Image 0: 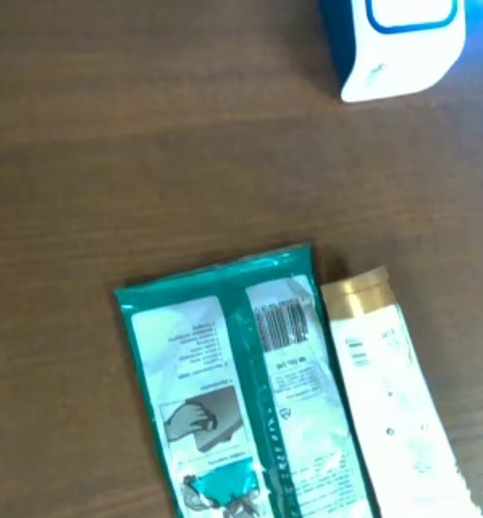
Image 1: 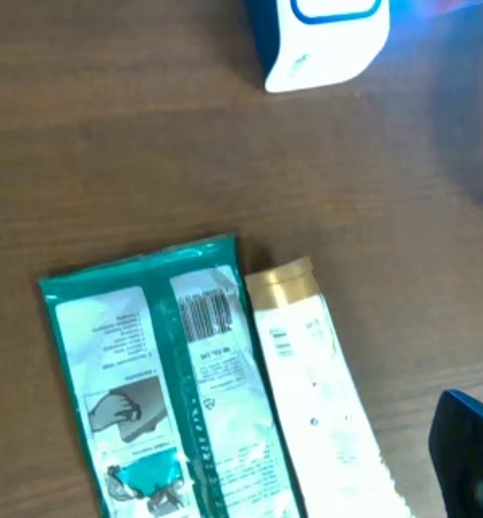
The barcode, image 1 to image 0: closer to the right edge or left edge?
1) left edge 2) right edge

2

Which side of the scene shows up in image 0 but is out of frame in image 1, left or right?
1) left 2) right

1

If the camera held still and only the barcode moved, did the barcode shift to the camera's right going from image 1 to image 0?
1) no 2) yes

2

